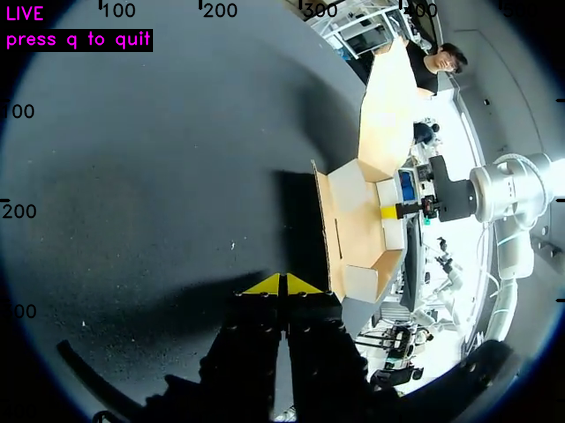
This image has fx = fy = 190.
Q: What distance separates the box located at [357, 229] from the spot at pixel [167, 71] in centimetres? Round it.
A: 25
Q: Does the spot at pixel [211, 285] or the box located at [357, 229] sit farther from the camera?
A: box located at [357, 229]
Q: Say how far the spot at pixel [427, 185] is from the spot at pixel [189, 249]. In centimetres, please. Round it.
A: 477
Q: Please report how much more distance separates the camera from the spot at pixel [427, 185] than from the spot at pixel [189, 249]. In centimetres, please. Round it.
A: 330
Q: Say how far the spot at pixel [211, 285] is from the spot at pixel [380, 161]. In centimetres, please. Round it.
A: 23
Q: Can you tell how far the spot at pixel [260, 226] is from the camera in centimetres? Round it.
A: 12
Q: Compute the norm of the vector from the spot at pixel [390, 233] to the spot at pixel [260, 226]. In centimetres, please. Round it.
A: 29
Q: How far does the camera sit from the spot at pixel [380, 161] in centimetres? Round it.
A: 22
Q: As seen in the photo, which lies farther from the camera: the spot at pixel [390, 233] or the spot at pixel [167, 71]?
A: spot at pixel [390, 233]
